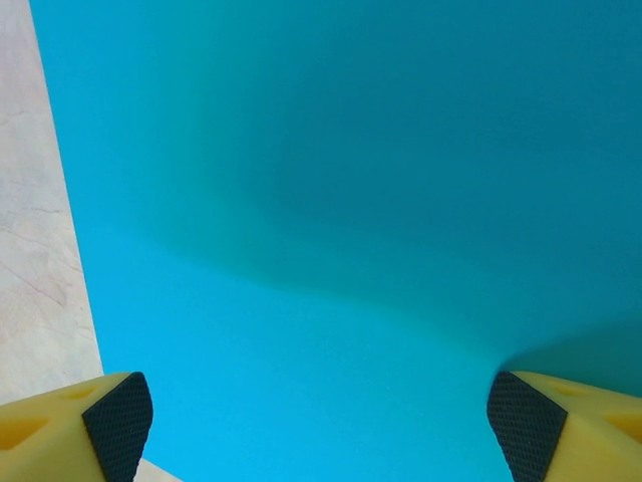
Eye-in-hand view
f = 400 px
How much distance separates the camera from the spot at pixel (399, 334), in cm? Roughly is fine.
roughly 10 centimeters
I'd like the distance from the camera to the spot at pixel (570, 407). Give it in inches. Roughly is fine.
roughly 3 inches
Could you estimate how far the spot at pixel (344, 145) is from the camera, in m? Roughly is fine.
roughly 0.09 meters
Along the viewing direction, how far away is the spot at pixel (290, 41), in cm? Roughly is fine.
roughly 8 centimeters
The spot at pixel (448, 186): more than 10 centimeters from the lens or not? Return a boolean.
false
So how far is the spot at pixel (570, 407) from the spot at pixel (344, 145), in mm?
roughly 66 millimeters
